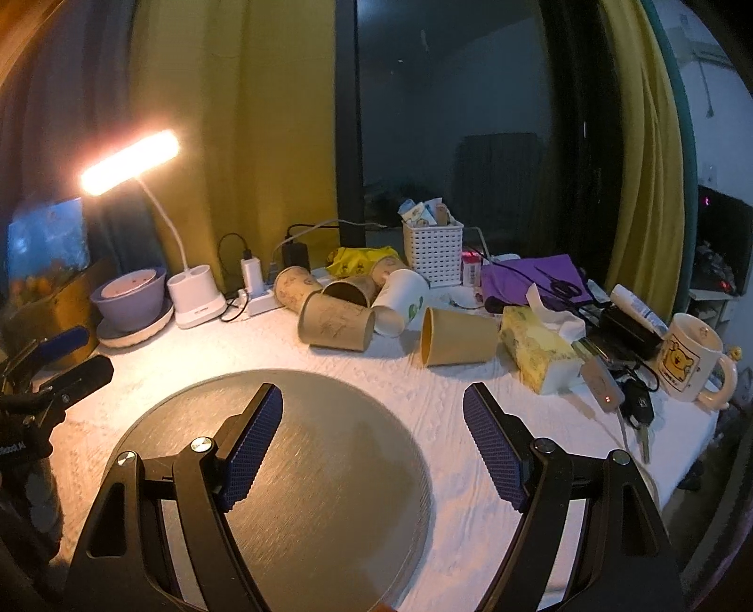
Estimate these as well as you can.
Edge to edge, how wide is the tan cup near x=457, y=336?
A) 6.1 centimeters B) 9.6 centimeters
A
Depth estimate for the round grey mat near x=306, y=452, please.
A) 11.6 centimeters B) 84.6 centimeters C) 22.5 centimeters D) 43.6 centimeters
C
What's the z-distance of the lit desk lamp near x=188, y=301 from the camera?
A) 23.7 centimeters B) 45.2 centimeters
B
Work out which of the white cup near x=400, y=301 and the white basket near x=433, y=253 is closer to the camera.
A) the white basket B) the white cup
B
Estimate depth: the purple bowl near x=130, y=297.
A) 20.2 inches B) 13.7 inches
B
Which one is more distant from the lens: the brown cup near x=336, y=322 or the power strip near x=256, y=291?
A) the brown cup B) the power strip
B
